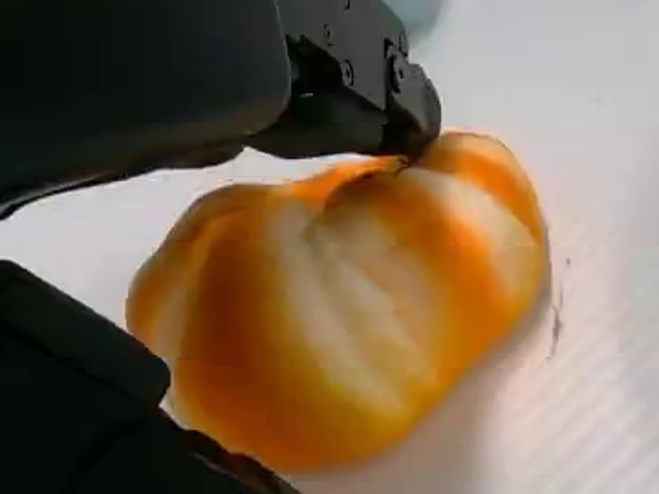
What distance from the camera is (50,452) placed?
3.19 inches

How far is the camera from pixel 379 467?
161mm

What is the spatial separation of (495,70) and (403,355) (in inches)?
5.23

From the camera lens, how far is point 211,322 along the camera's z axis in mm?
147

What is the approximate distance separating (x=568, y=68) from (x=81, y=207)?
19.8 cm

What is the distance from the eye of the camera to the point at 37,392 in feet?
0.264

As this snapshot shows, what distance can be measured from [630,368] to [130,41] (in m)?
0.126

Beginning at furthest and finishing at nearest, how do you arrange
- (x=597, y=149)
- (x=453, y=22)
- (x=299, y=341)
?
(x=453, y=22) > (x=597, y=149) > (x=299, y=341)

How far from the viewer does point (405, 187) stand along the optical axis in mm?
158

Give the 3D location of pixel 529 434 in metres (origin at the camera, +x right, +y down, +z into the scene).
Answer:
(0.043, 0.040, 0.153)

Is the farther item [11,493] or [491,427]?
[491,427]

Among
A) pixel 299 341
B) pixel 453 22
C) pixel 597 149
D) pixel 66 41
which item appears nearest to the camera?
pixel 66 41

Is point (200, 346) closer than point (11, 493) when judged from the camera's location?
No

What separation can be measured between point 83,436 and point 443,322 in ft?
0.295

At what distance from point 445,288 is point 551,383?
1.27 inches

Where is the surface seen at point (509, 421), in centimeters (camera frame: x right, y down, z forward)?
(3.9, 3.8, 15.6)

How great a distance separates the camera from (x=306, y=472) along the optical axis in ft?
0.547

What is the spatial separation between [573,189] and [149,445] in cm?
14.5

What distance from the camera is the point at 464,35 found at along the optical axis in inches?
10.61

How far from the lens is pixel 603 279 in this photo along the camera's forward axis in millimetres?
173

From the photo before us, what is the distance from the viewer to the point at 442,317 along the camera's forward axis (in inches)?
6.10

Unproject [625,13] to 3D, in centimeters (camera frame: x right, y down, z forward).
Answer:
(9.4, -7.5, 23.9)
